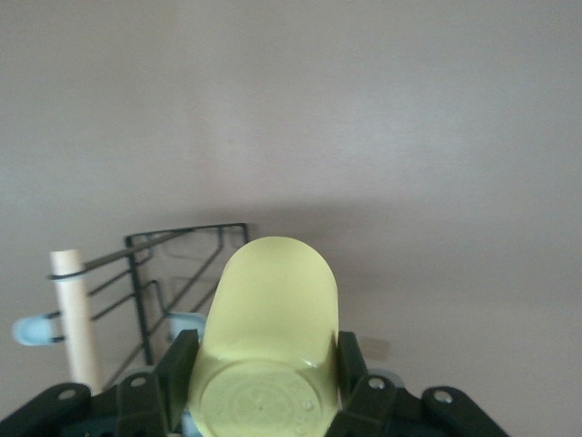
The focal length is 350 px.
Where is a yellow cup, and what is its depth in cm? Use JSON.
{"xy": [264, 381], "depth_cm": 11.8}
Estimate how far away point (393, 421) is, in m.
0.103
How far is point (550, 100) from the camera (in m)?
0.317
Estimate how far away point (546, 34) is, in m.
0.311
